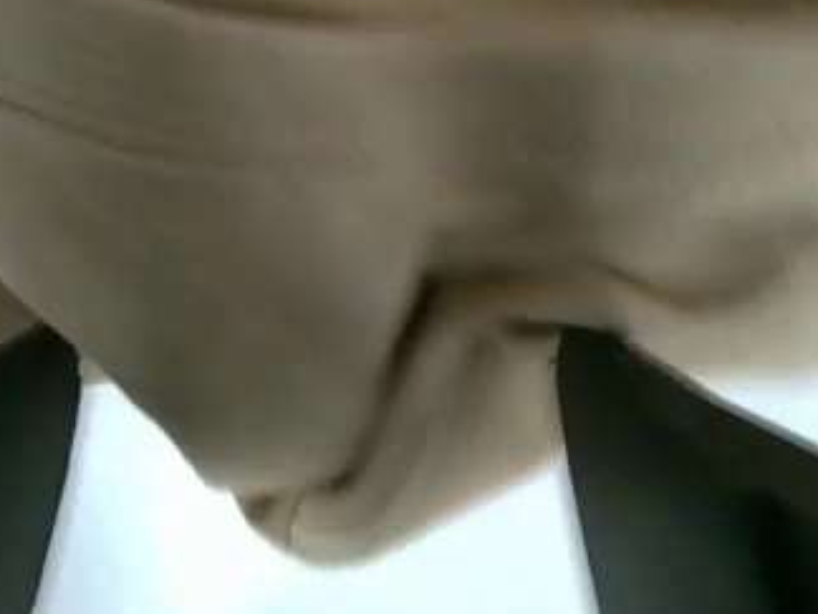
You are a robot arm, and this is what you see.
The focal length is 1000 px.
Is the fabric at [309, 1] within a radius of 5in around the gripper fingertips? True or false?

True

